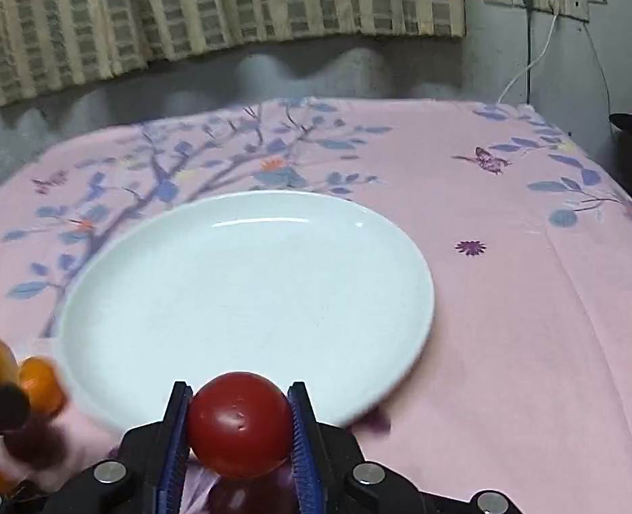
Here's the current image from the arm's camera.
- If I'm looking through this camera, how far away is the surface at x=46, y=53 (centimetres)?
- The camera is 92.3 centimetres from the surface at x=46, y=53.
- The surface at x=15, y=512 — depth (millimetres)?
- 54 millimetres or so.
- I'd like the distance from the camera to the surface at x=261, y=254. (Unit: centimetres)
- It's roughly 34.0 centimetres from the lens.
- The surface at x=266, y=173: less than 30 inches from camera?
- Yes.
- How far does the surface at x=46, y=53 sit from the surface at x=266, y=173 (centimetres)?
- roughly 98.4 centimetres
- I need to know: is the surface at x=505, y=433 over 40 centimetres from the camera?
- No.
